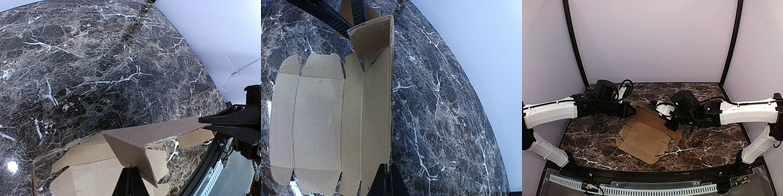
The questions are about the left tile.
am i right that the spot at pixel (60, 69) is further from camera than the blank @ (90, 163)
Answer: yes
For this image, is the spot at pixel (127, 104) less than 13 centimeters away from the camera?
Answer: no
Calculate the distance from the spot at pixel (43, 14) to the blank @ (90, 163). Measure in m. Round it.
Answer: approximately 0.41 meters
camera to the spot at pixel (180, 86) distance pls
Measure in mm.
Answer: approximately 441 millimeters
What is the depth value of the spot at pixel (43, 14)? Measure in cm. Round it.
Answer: approximately 31 centimeters
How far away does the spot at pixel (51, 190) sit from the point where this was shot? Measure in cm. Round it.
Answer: approximately 19 centimeters
